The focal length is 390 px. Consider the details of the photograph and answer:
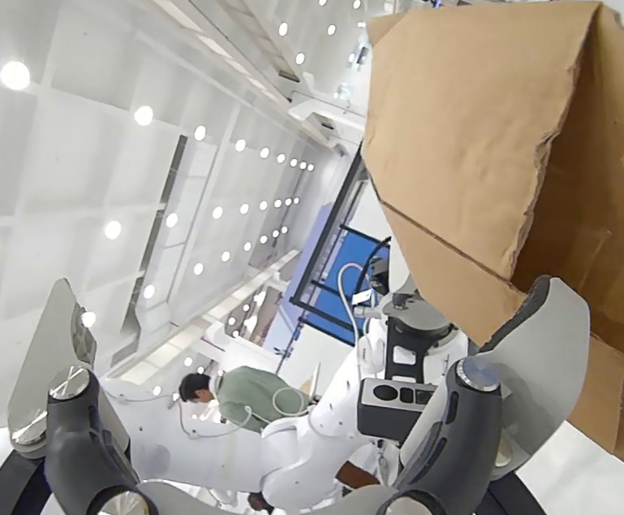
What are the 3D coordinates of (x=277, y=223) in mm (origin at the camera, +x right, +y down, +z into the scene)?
(-702, -591, 7493)

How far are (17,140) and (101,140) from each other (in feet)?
2.760

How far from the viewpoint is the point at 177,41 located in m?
4.364

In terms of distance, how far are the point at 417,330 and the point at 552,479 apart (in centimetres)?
22.9

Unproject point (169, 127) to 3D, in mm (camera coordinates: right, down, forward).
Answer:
(-1749, -1546, 4633)

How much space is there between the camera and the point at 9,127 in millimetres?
3028

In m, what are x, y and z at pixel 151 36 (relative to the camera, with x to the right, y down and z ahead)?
(-1.726, -2.330, 4.029)

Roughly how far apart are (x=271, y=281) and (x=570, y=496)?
6.788m

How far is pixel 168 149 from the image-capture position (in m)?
4.715

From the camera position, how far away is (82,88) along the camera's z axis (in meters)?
3.550

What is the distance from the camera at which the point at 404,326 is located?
38.6 centimetres

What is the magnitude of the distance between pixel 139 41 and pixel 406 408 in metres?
4.702

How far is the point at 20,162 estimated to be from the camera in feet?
10.532

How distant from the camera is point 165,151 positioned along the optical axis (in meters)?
4.686

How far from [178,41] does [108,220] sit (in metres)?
2.216

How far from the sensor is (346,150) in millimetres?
7491

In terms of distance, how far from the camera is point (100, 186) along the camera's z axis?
404.8 centimetres
